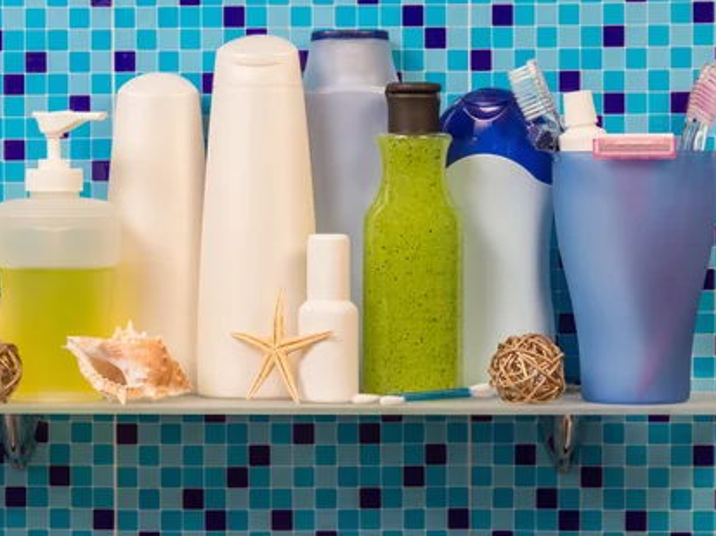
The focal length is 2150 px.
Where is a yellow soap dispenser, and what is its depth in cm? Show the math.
Location: (54, 268)
Opposite edges: (51, 399), (61, 111)
Size in the image = √((61 − 51)² + (399 − 111)²) = 288 px
Physical size ≈ 16.8 cm
Distance = focal length × physical size / size in the image = 2150 × 16.8 / 288 = 125.4 cm
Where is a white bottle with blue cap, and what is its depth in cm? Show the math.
Location: (498, 224)
Opposite edges: (488, 380), (491, 89)
Size in the image = √((491 − 488)² + (380 − 89)²) = 291 px
Physical size ≈ 17.2 cm
Distance = focal length × physical size / size in the image = 2150 × 17.2 / 291 = 127.1 cm
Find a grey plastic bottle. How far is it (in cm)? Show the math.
Location: (347, 130)
Opposite edges: (347, 30), (354, 300)
Size in the image = √((354 − 347)² + (300 − 30)²) = 270 px
Physical size ≈ 16.2 cm
Distance = focal length × physical size / size in the image = 2150 × 16.2 / 270 = 129.0 cm
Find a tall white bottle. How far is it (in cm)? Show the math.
Location: (250, 212)
Opposite edges: (236, 396), (264, 35)
Size in the image = √((264 − 236)² + (396 − 35)²) = 362 px
Physical size ≈ 21.0 cm
Distance = focal length × physical size / size in the image = 2150 × 21.0 / 362 = 124.7 cm
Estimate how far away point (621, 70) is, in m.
1.337
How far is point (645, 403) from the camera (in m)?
1.233
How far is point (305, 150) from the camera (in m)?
1.261
